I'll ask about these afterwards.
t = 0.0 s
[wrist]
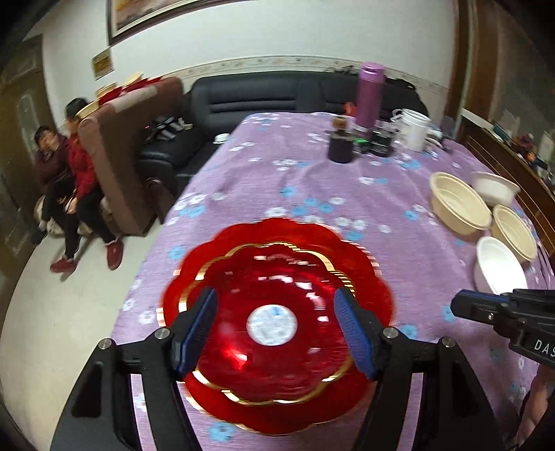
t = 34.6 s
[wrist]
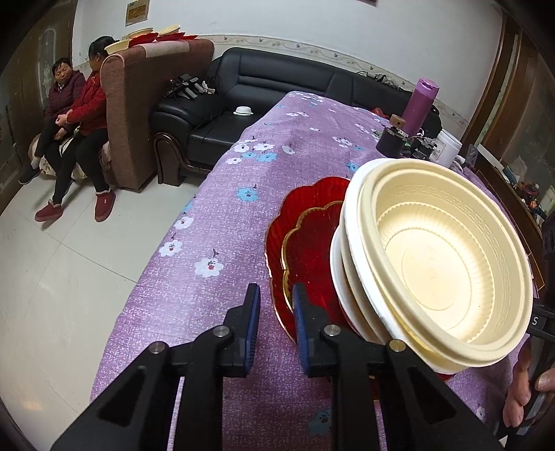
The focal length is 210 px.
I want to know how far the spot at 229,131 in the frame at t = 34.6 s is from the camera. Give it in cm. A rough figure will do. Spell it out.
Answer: One hundred six centimetres.
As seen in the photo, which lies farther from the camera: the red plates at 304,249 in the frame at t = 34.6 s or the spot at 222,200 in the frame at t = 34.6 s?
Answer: The spot at 222,200 in the frame at t = 34.6 s.
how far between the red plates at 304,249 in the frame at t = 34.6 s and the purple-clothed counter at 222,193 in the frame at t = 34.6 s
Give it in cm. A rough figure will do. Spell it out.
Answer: Eleven centimetres.
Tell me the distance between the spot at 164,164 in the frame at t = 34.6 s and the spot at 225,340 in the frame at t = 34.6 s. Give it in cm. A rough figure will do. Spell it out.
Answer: One hundred forty centimetres.
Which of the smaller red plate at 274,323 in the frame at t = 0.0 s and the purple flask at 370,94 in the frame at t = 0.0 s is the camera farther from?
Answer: The purple flask.
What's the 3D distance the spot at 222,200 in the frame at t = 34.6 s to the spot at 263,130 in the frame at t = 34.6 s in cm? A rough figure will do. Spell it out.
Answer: Eighteen centimetres.
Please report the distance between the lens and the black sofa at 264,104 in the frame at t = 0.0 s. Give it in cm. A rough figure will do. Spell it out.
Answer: One hundred twenty-eight centimetres.
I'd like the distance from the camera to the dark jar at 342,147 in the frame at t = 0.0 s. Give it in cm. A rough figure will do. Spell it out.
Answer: Thirty-nine centimetres.
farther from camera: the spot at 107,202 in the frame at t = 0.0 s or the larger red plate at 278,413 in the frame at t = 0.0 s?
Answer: The spot at 107,202 in the frame at t = 0.0 s.
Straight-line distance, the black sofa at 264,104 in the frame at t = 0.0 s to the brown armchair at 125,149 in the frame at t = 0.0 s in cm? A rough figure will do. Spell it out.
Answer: Ninety-five centimetres.
